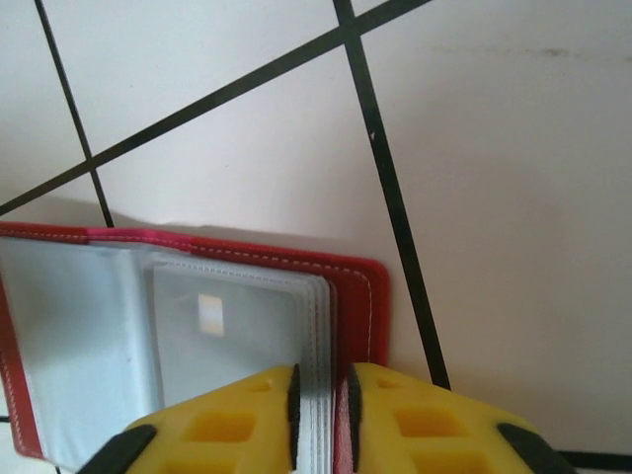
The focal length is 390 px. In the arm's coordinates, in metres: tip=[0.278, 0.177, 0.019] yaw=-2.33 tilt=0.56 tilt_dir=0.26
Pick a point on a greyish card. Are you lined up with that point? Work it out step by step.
Greyish card: at (232, 336)
Spot straight below the gripper: (331, 377)
Gap right in the image ≈ -0.028 m
Gap up in the image ≈ 0.006 m
Image right, in the arm's axes = (cos(yaw), sin(yaw)) = (cos(-2.33), sin(-2.33)) = (-0.688, -0.725)
Image up, in the arm's axes = (-sin(yaw), cos(yaw)) = (0.725, -0.688)
Move = gap right × image right + gap up × image up = -0.028 × (-0.688, -0.725) + 0.006 × (0.725, -0.688) = (0.024, 0.016) m
Goal = tip + move = (0.278, 0.177) + (0.024, 0.016) = (0.302, 0.193) m
Distance to move = √(0.024² + 0.016²) = 0.029 m
Lined up (within 0.02 m)? 0.029 ≥ 0.02, so no
